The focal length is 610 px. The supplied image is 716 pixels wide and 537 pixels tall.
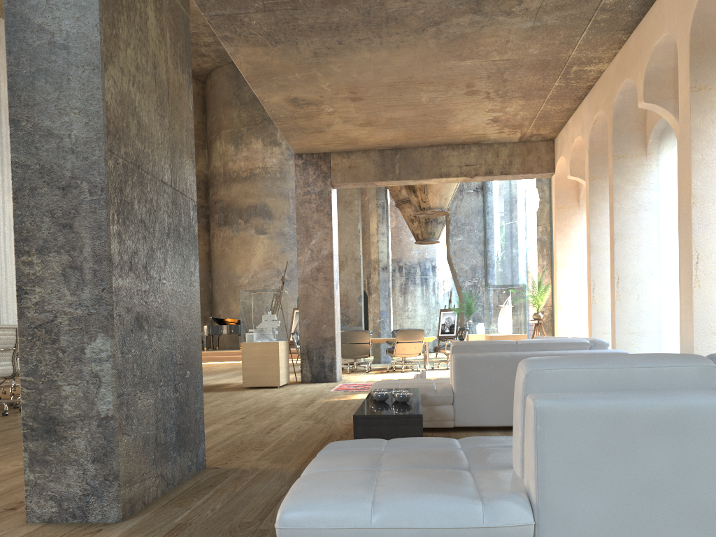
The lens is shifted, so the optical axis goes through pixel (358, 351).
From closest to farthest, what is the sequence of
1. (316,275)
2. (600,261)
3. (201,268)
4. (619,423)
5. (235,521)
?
(619,423)
(235,521)
(600,261)
(316,275)
(201,268)

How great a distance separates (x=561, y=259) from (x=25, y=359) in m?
8.87

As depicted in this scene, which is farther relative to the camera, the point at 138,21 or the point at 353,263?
the point at 353,263

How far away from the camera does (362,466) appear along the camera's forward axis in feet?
6.57

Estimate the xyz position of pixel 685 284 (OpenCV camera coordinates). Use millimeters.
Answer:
(2824, -581, 5297)

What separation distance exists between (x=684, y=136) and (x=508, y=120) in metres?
4.06

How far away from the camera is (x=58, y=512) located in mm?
2729

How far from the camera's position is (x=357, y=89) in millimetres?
7644

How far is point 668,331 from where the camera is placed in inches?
1135

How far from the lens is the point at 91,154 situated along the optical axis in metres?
2.67

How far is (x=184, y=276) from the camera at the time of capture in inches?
139

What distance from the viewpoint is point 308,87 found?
7542 millimetres

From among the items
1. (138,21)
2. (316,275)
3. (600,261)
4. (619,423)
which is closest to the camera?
(619,423)

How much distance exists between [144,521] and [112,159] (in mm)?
1606

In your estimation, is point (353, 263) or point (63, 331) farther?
point (353, 263)

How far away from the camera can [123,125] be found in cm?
282

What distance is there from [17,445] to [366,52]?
5184 mm

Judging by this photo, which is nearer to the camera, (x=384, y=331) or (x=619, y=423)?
(x=619, y=423)

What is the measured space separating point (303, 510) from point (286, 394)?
6944 millimetres

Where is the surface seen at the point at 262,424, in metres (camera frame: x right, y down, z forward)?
(-0.87, 0.67, 5.61)

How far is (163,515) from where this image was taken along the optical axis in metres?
2.79

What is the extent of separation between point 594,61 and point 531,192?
10343mm

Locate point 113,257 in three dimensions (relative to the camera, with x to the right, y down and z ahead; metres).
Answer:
(-1.07, -0.41, 2.70)
